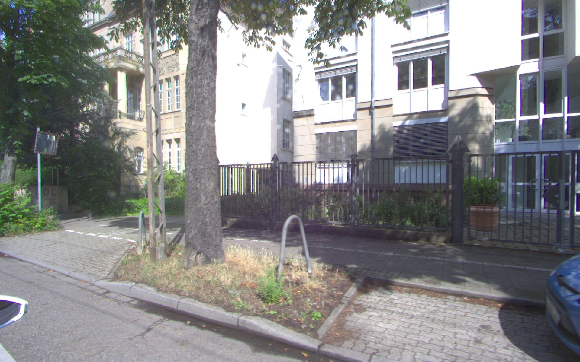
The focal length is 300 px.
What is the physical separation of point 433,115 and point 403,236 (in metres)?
7.15

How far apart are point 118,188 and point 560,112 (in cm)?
2443

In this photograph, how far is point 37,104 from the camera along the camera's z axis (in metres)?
12.6

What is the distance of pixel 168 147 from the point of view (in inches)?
805

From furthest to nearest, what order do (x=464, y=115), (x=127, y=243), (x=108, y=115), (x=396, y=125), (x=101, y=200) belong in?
1. (x=108, y=115)
2. (x=101, y=200)
3. (x=396, y=125)
4. (x=464, y=115)
5. (x=127, y=243)

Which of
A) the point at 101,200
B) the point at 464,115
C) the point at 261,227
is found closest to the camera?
the point at 261,227

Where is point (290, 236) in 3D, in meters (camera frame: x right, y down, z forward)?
(0.01, 1.31, 8.07)

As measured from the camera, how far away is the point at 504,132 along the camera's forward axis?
1266 centimetres

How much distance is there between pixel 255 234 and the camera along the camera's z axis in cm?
853

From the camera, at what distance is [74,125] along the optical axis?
16.1m

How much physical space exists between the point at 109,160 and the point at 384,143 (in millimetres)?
12564

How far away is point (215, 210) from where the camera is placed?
497 cm

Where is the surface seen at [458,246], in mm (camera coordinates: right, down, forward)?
(3713, 1280, 6563)

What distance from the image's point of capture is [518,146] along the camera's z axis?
11384 mm

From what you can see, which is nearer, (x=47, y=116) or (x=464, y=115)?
(x=464, y=115)

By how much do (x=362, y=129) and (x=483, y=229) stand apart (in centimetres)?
702

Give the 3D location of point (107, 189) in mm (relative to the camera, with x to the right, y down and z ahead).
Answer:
(-8530, 146, 13802)

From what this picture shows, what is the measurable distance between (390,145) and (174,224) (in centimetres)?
943

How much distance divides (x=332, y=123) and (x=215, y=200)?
10497 millimetres

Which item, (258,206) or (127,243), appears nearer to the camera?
(127,243)

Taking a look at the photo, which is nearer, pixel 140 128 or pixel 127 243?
pixel 127 243

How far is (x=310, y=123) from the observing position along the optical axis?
1496 cm

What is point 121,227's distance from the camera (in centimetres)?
1019
